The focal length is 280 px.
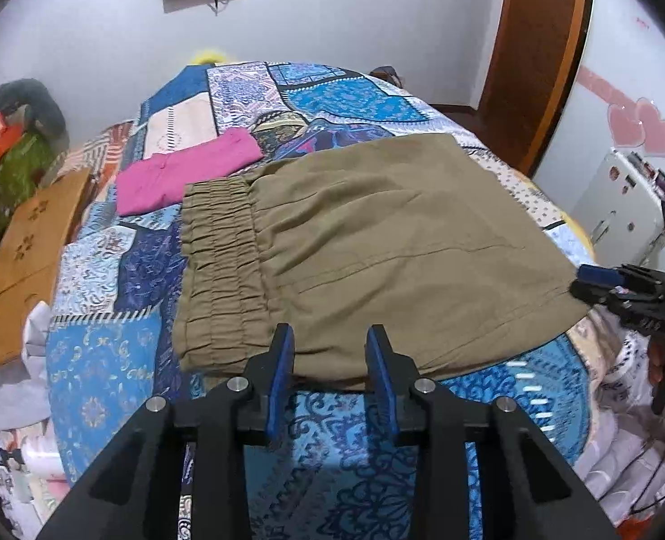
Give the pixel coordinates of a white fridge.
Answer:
(620, 203)

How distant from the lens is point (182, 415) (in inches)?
2.47

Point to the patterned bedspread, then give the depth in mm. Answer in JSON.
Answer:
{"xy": [102, 365], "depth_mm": 180}

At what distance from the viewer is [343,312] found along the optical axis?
0.459 ft

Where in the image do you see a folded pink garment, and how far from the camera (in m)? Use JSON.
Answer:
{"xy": [183, 172], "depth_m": 0.395}

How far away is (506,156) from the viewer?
1578 mm

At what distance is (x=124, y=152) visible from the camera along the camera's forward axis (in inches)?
18.04

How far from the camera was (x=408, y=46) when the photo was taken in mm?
1353

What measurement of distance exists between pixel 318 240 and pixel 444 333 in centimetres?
9.1

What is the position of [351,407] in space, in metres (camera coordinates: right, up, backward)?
(0.010, -0.068, -0.125)

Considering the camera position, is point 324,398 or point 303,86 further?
point 303,86

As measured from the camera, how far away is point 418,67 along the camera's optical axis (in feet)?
4.99

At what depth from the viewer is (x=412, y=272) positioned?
0.16m

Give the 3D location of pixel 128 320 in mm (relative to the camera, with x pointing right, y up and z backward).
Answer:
(-203, -52, -217)

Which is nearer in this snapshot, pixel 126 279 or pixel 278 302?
pixel 278 302

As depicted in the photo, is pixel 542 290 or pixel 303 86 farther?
pixel 303 86

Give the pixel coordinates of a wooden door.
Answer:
(539, 64)

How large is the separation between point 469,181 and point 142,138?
650 millimetres

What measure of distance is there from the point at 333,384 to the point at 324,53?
173.2 centimetres

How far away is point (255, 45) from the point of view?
1.06 metres

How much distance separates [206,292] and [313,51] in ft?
5.43
